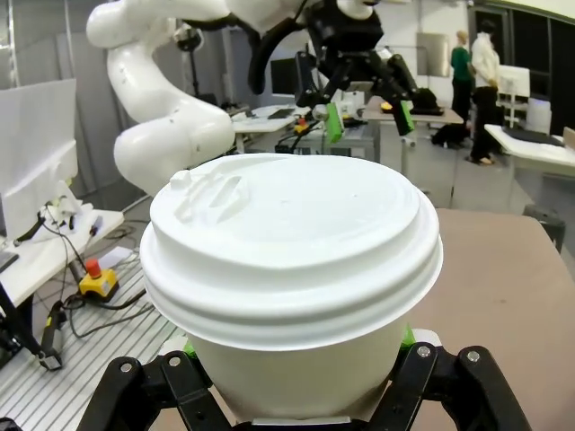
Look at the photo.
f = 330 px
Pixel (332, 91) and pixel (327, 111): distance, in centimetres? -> 2.5
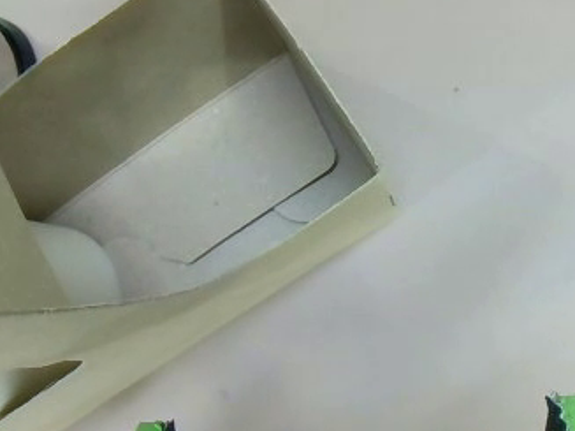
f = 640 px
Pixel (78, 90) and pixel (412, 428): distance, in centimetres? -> 17.1
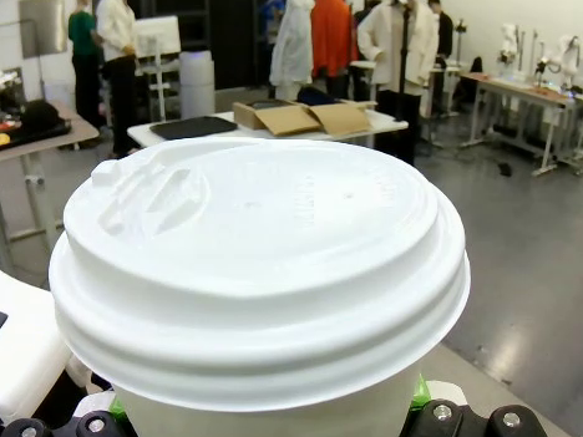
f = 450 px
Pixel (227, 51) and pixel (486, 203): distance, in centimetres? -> 481.1
